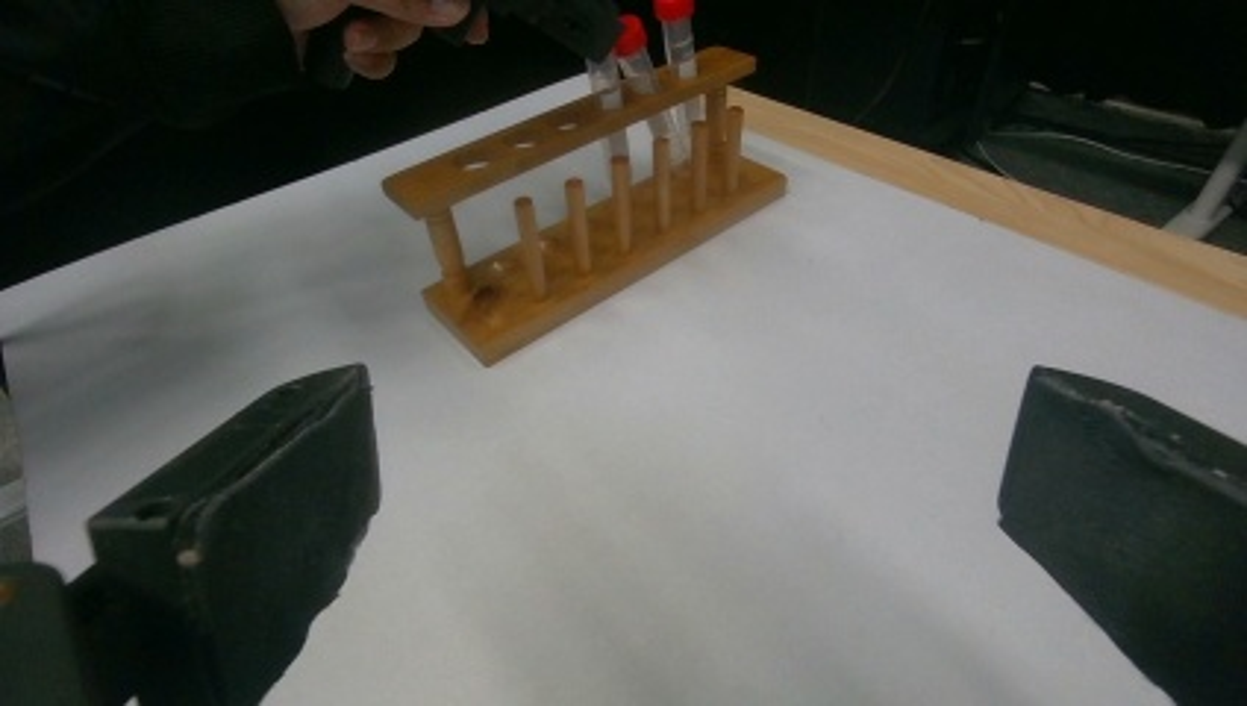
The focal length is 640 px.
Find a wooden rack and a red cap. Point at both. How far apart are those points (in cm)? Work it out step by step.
Wooden rack: pixel (501, 301), depth ≈ 34.9 cm
Red cap: pixel (630, 42), depth ≈ 33.5 cm
Gap in the image plane ≈ 15.2 cm
Depth gap = 34.9 − 33.5 = 1.4 cm
Straight-line distance = √(gap in the image plane² + depth gap²) = √(15.2² + 1.4²) = 15.3 cm
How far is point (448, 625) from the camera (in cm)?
23.4
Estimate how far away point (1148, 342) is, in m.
0.311
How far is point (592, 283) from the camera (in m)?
0.356
